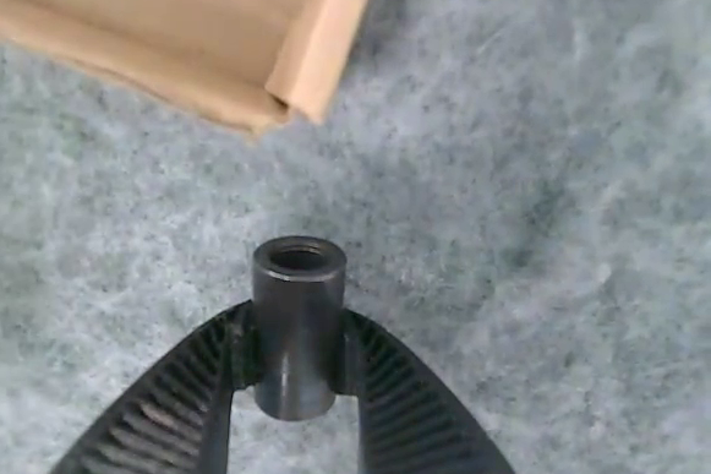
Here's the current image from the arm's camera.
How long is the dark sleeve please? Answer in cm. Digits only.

3.8

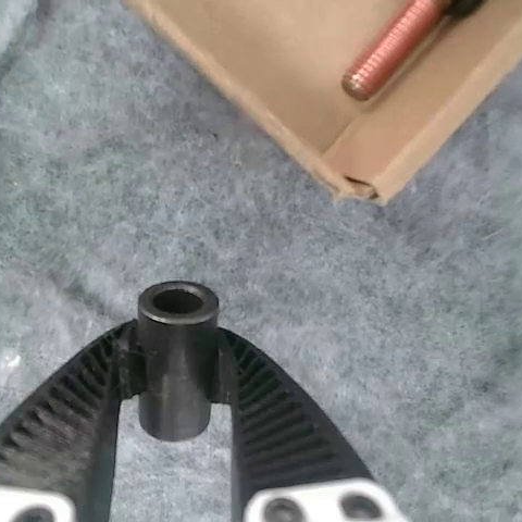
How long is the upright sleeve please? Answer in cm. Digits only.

3.9

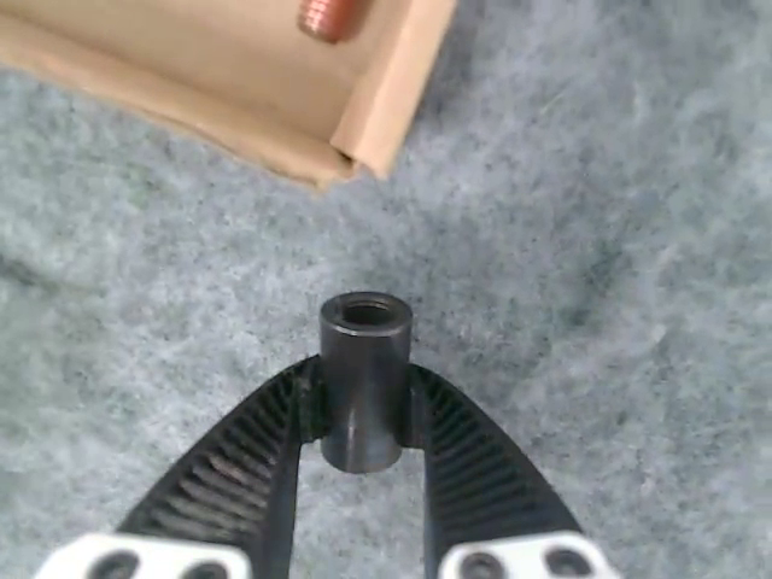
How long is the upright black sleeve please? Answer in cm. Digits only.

3.8

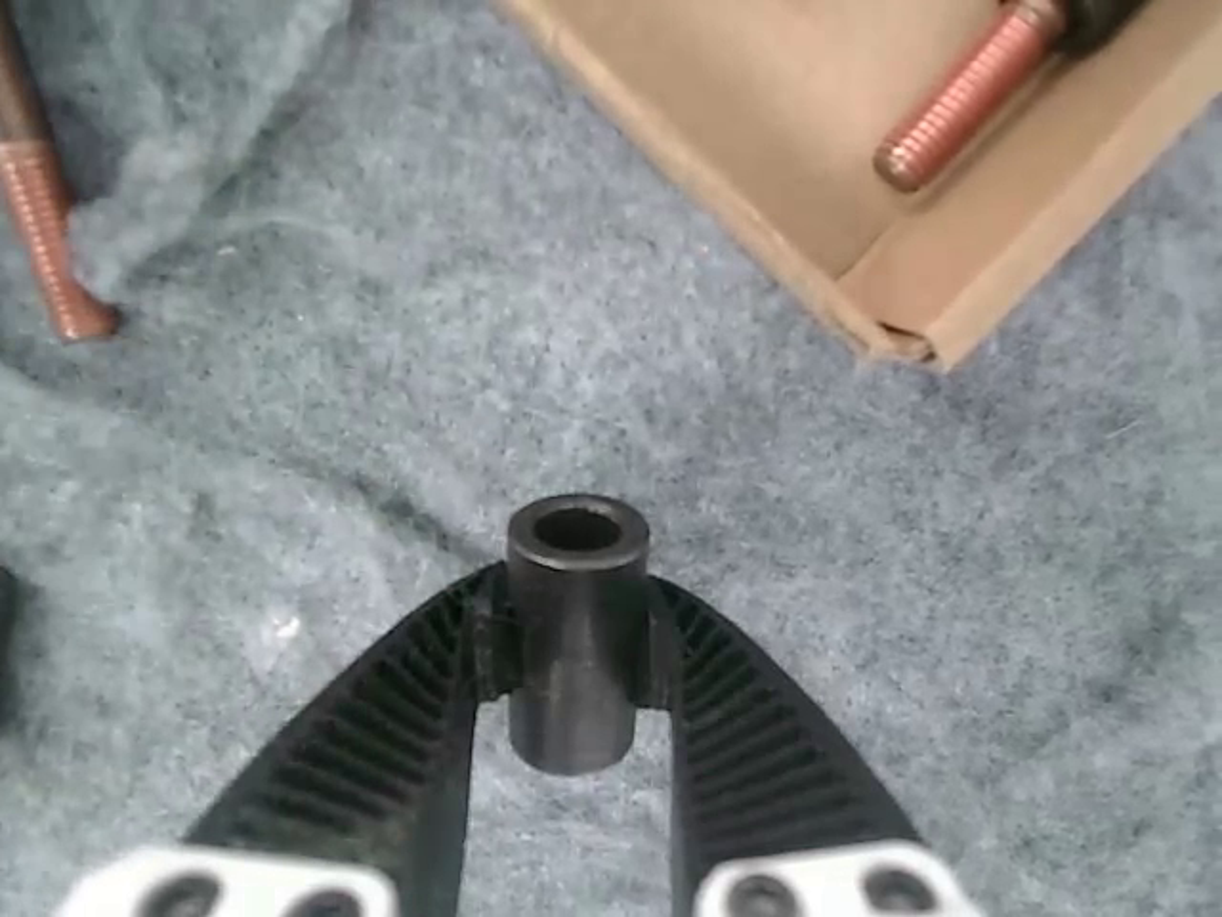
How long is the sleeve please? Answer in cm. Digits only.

3.9

